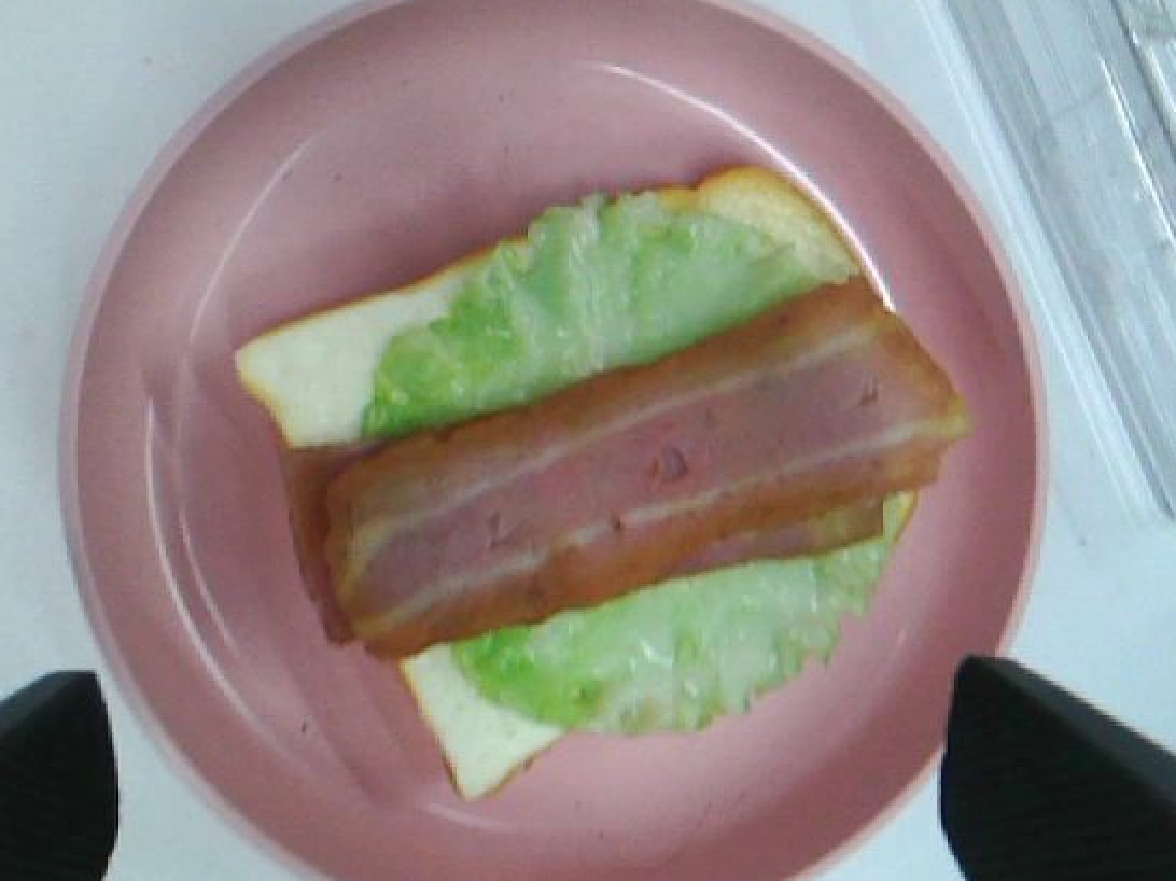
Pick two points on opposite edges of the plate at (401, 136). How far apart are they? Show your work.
Physical size ≈ 21.1 cm
Opposite edges: (63, 465), (1041, 465)
Size in pixels = 1041 - 63 = 978 px
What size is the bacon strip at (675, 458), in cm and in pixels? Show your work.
Physical size ≈ 13.6 cm
Opposite edges: (332, 581), (936, 365)
Size in pixels = √((936 - 332)² + (581 - 365)²) = 641 px
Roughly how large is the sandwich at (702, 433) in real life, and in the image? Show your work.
Physical size ≈ 13.9 cm
Opposite edges: (315, 603), (917, 340)
Size in pixels = √((917 - 315)² + (603 - 340)²) = 657 px
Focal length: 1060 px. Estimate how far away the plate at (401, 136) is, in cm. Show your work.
Depth = focal length · physical size / size in pixels = 1060 · 21.1 / 978 = 22.9 cm
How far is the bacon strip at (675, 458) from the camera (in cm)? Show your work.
Depth = focal length · physical size / size in pixels = 1060 · 13.6 / 641 = 22.5 cm
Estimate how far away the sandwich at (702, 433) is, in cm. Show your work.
Depth = focal length · physical size / size in pixels = 1060 · 13.9 / 657 = 22.4 cm
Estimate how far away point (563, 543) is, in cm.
21.8
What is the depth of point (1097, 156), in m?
0.276
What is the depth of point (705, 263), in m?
0.228
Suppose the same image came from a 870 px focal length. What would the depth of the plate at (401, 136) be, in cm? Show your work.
Depth = focal length · physical size / size in pixels = 870 · 21.1 / 978 = 18.8 cm
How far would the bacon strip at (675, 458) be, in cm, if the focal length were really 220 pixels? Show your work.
Depth = focal length · physical size / size in pixels = 220 · 13.6 / 641 = 4.7 cm
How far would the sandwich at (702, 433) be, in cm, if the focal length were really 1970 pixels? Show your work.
Depth = focal length · physical size / size in pixels = 1970 · 13.9 / 657 = 41.7 cm
